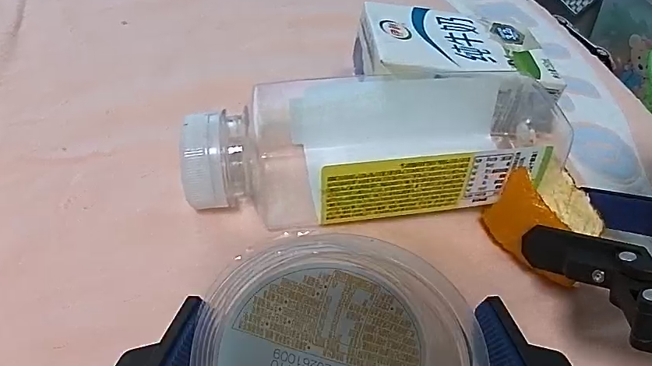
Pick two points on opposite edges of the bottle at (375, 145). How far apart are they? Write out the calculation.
Real size ≈ 6.2 cm
Endpoints: (369, 77), (382, 217)
Size in the image = √((382 - 369)² + (217 - 77)²) = 141 px
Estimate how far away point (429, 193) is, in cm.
19.9
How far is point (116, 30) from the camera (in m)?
0.278
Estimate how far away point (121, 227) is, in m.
0.188
